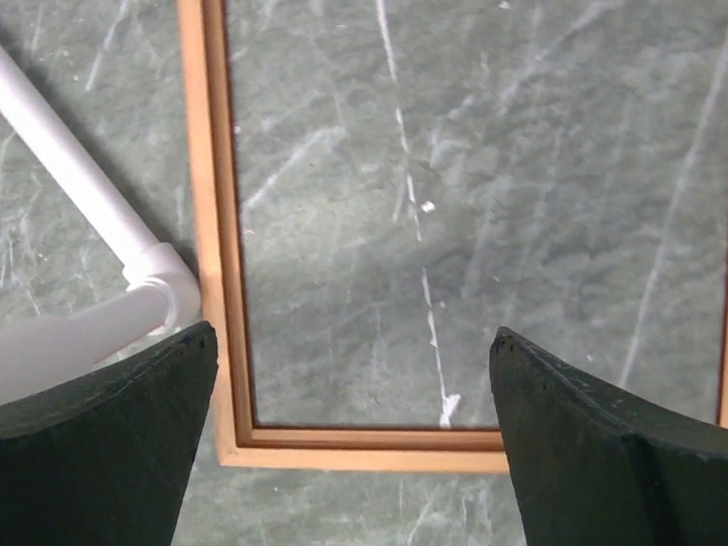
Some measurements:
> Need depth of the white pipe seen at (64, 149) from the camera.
30.0 centimeters.
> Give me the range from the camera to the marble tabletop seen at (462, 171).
29.4 centimeters.
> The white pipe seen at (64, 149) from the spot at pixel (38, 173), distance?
4.5 centimeters.
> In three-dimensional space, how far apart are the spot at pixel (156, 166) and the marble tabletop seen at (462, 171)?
19.4 centimeters.
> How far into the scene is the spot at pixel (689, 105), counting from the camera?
27.3 centimeters.
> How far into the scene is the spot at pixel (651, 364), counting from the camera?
29.5 centimeters.
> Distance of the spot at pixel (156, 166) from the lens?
31.7 centimeters.
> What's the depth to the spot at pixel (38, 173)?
32.8 centimeters.
